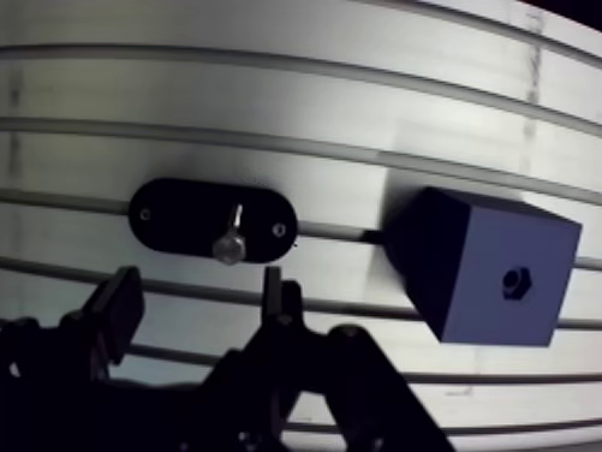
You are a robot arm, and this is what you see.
closer to camera (the black oval holder at (174, 216) vs the blue block at (463, 259)): blue block
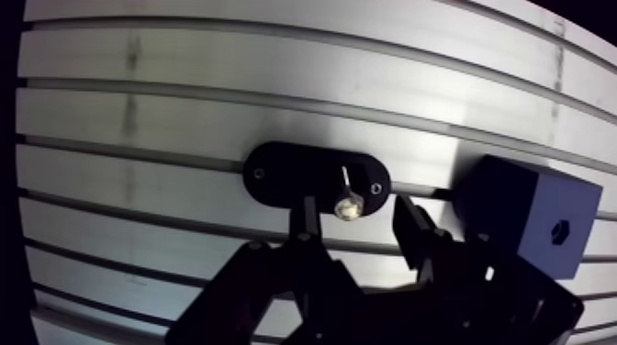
closer to camera (the blue cube at (528, 216) vs the black oval holder at (274, 174)): blue cube
